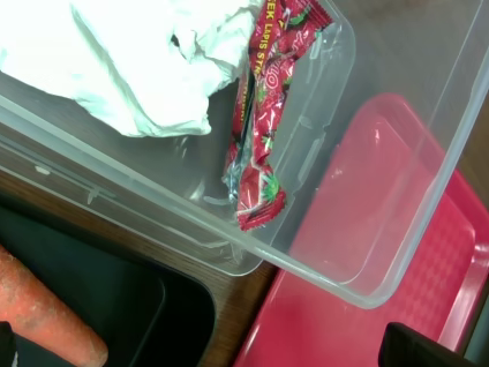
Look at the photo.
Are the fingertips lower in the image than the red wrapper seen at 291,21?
yes

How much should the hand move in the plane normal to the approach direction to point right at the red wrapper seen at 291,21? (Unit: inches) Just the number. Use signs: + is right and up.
[1.8, 2.9]

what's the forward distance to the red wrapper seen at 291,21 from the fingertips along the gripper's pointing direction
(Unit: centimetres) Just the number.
14.2

